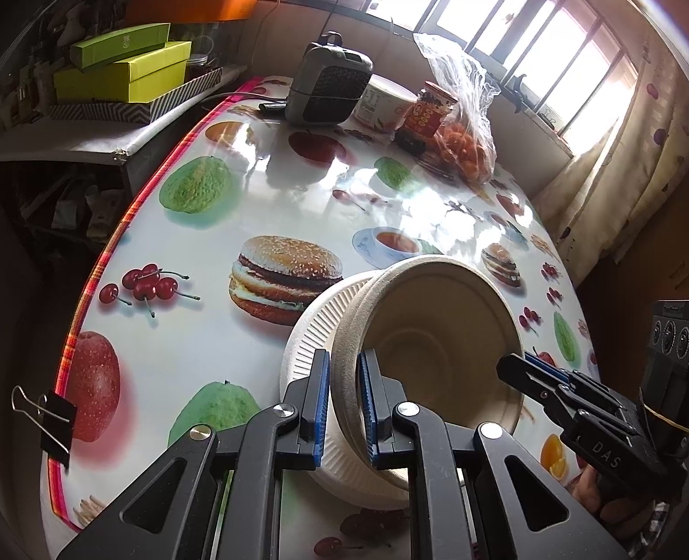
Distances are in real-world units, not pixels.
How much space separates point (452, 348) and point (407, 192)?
242 mm

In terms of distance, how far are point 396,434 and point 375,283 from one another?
0.233 feet

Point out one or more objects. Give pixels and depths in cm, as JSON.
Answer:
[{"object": "white tub", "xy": [385, 103], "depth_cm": 39.6}, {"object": "table", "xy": [189, 345], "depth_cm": 15.8}, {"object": "red-labelled jar", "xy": [427, 116], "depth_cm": 38.0}, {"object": "grey heater", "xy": [328, 85], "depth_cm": 29.8}]

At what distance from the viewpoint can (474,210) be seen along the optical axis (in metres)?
0.41

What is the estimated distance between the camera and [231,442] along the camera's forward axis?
6.5cm

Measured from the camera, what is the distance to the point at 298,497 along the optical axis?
0.13 metres

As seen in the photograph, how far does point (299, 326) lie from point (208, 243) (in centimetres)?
10.7

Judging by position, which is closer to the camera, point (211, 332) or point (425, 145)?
point (211, 332)

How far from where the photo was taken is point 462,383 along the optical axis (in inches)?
6.59

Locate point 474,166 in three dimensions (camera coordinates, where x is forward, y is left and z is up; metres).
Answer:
(0.453, -0.252, 0.224)

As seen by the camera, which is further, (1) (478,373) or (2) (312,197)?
(2) (312,197)

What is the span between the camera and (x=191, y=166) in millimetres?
241

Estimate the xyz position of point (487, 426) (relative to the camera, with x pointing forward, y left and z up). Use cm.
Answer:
(6.4, -4.3, -4.3)

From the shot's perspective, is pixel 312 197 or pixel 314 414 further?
pixel 312 197

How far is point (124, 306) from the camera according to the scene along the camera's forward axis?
149 millimetres

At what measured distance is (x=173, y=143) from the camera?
0.37 meters

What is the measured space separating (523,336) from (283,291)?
0.30 meters

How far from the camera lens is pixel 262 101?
0.37 meters
